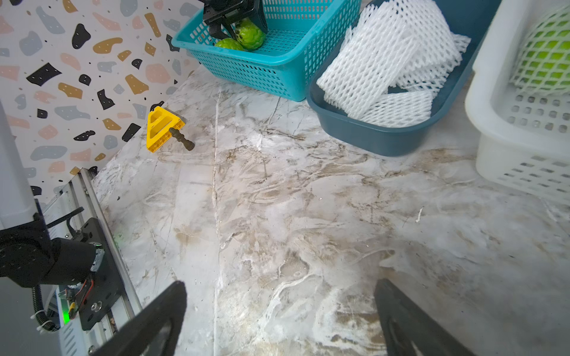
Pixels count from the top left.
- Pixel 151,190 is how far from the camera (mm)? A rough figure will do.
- From the lens, pixel 151,190 is about 397 mm away.
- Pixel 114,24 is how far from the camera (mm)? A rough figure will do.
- From the lens, pixel 114,24 is about 478 mm away.
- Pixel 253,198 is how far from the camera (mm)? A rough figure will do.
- From the lens, pixel 253,198 is about 304 mm away.
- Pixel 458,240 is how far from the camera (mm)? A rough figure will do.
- From the lens, pixel 458,240 is about 197 mm away.
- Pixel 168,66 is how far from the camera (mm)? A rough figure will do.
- From the lens, pixel 168,66 is about 588 mm away.
